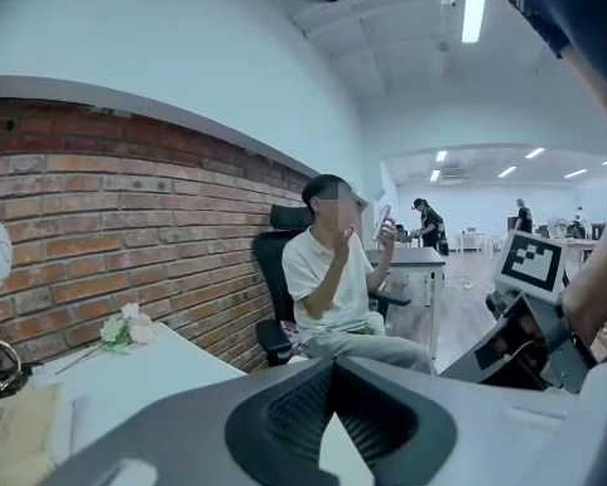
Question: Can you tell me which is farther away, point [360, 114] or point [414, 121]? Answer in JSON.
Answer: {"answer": "point [360, 114]"}

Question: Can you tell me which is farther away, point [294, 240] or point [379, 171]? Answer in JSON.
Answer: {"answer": "point [379, 171]"}

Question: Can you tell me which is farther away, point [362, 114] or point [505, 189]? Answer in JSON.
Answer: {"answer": "point [505, 189]"}

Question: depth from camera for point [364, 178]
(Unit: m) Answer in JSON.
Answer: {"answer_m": 2.61}

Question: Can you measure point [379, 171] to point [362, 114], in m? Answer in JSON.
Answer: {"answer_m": 1.03}

